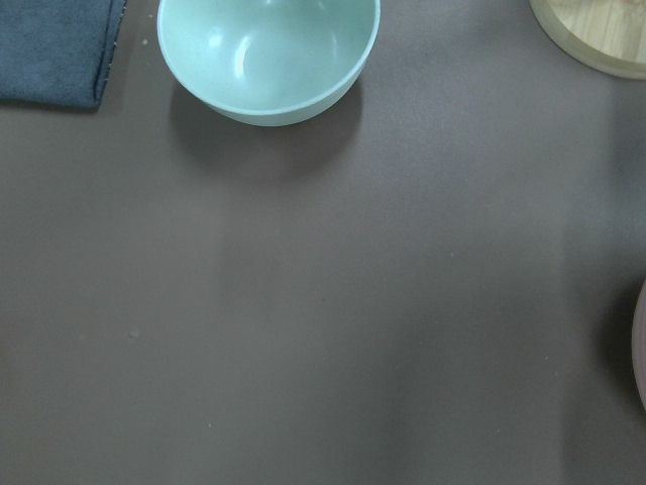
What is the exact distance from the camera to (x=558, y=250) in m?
0.295

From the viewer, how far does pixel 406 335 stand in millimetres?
291

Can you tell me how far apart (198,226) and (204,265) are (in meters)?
0.027

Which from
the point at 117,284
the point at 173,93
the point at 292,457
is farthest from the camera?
the point at 173,93

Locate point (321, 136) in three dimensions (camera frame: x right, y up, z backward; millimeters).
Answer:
(-1, 71, -320)

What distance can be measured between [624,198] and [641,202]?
0.011 m

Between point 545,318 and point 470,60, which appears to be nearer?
point 545,318

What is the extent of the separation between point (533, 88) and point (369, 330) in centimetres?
19.8

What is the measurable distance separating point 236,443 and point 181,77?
0.222m

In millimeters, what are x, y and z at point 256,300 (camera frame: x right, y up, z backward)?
(-43, -39, -301)

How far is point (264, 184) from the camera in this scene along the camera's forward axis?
316 mm

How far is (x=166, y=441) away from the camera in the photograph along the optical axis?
0.944 ft

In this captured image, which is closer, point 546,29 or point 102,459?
point 102,459

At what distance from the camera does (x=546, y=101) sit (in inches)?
12.38

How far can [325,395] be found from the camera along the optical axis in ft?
0.943

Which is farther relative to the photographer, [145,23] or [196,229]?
[145,23]

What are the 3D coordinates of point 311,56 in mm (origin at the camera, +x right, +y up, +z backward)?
(-8, 129, -324)

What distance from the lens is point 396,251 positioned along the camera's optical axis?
302 millimetres

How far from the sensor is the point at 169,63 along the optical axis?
273 millimetres

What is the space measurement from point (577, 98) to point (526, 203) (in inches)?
3.27

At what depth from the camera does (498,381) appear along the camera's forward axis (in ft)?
0.928

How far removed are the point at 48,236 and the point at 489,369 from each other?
30.2 centimetres

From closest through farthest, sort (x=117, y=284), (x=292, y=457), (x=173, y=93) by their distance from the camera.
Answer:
(x=292, y=457), (x=117, y=284), (x=173, y=93)
